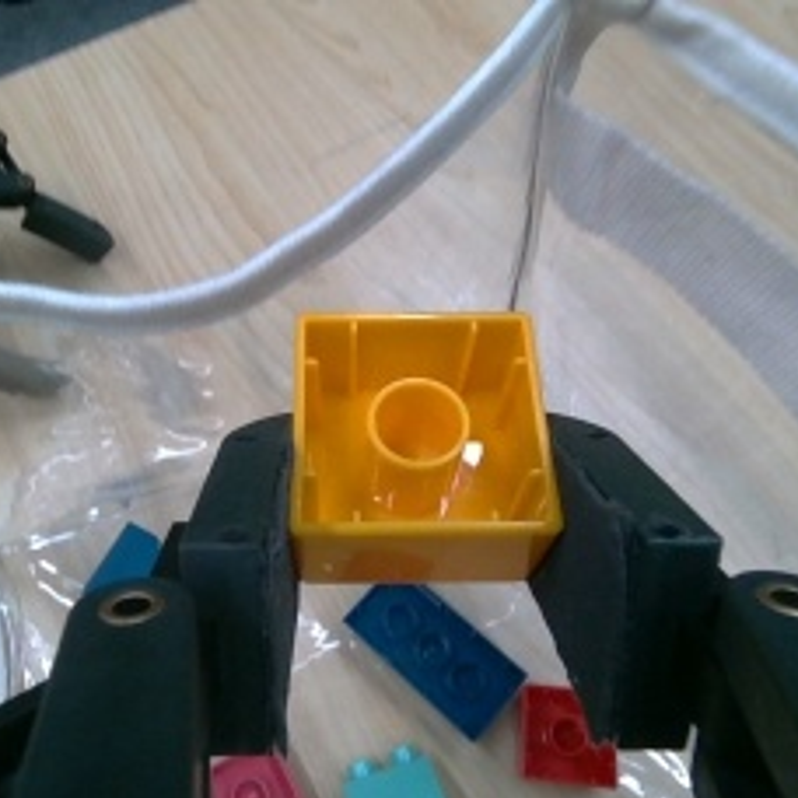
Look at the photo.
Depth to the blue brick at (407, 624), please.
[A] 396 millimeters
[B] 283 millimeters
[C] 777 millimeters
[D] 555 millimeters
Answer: B
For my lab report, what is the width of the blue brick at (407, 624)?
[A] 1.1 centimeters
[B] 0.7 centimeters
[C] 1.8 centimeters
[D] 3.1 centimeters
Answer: D
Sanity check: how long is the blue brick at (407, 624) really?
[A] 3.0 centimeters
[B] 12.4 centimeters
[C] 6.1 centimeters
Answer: C
